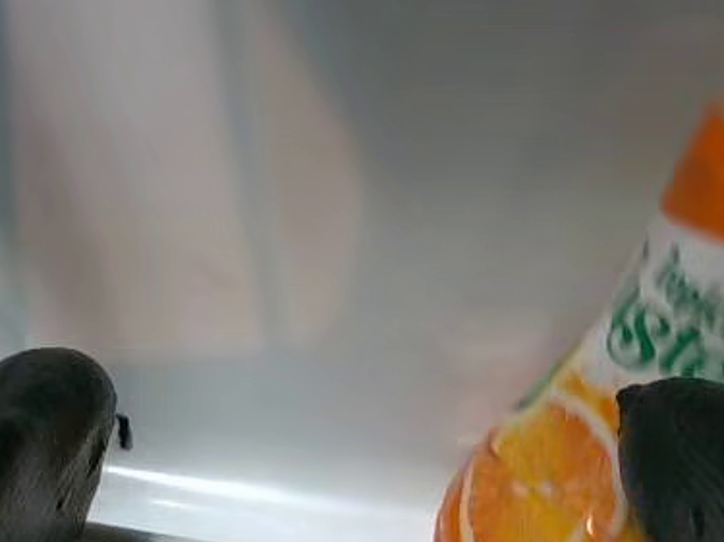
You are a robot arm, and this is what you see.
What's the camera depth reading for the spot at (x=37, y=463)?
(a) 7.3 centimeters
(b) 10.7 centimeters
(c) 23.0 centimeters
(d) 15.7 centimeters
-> a
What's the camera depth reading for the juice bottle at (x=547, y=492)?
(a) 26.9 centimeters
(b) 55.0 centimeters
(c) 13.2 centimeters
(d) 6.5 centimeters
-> c
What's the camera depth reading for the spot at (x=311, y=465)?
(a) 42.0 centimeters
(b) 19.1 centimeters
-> b
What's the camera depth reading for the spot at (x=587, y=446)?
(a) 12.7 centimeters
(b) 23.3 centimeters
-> a
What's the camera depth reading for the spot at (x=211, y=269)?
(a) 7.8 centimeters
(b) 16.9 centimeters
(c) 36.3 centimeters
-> b
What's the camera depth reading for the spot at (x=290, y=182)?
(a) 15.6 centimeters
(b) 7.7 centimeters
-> a
